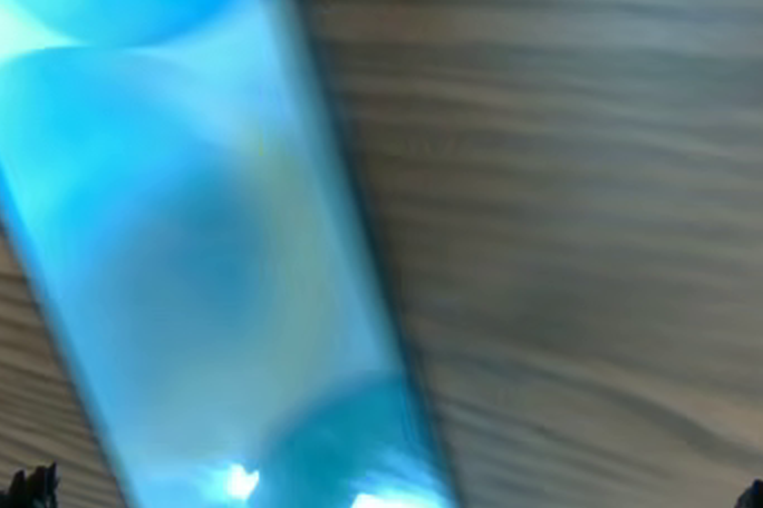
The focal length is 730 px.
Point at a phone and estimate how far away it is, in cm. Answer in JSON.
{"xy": [121, 61], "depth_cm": 14.8}
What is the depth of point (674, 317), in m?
0.163
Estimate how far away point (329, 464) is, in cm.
17.0
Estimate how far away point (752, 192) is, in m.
0.156
